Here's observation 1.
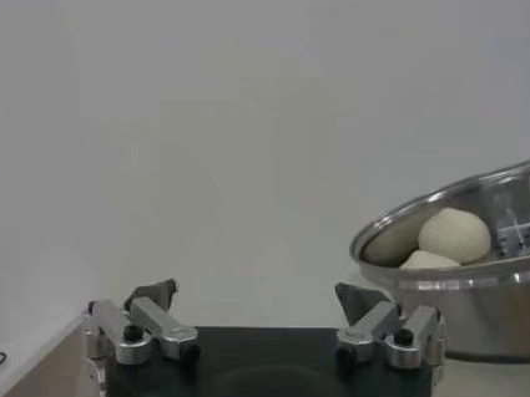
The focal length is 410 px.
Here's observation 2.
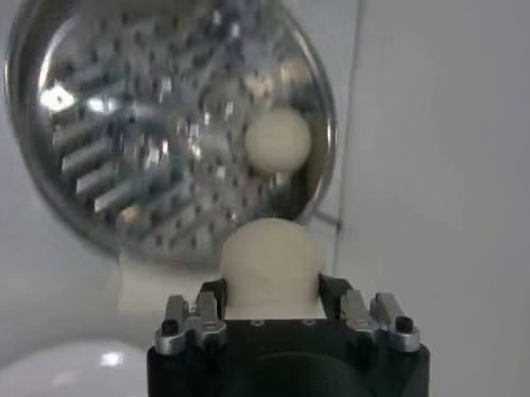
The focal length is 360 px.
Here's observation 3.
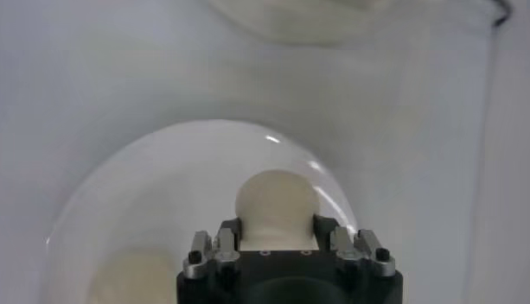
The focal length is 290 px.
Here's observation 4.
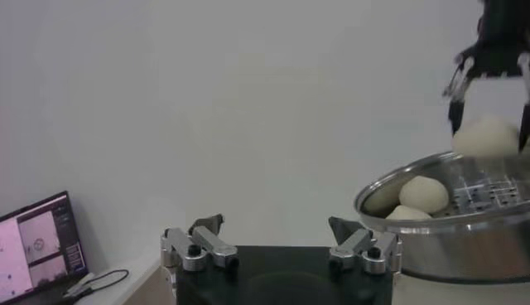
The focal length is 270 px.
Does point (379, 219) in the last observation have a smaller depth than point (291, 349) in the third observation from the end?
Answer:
no
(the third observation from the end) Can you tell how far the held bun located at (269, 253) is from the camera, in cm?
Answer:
22.9 centimeters
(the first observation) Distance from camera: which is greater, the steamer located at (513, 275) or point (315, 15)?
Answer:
point (315, 15)
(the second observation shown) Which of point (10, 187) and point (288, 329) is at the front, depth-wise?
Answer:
point (288, 329)
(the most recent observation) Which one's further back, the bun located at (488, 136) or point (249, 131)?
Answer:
point (249, 131)
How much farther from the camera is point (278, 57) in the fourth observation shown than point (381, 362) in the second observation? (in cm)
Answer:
58.9 centimeters
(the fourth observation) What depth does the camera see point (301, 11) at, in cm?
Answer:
72.0 centimeters
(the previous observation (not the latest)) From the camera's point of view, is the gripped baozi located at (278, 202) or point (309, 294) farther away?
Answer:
the gripped baozi located at (278, 202)
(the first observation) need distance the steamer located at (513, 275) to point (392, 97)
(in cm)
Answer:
49.8 centimeters
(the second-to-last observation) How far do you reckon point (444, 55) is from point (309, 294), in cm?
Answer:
40.2 centimeters
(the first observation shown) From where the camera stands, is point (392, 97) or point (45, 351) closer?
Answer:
point (45, 351)
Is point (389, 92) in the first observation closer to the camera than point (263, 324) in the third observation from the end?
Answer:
no
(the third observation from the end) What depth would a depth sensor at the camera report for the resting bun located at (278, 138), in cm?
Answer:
39.1 centimeters
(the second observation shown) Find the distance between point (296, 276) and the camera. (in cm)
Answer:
22.6 centimeters
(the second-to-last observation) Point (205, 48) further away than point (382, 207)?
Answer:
no
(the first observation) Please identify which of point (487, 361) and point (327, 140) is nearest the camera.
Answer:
point (487, 361)
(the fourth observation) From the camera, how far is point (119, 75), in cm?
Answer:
78.1 centimeters
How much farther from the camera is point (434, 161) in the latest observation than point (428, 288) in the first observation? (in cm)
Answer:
20.0 centimeters
